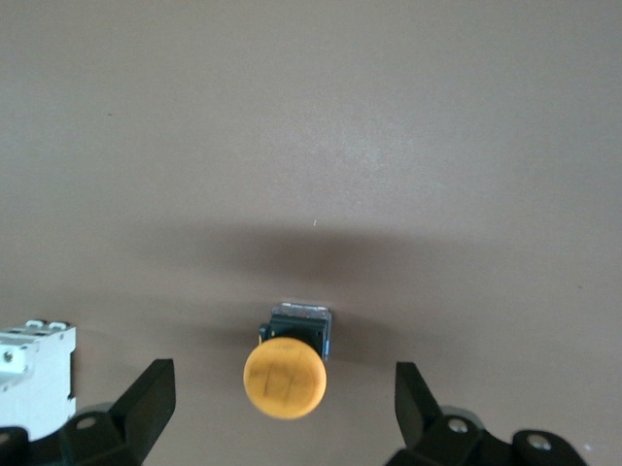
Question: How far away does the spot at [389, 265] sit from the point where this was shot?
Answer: 0.243 m

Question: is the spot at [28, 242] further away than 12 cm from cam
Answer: Yep

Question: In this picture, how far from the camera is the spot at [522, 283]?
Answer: 0.237 m

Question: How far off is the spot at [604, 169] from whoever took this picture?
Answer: 0.228 m

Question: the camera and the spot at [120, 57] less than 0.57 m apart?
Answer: Yep

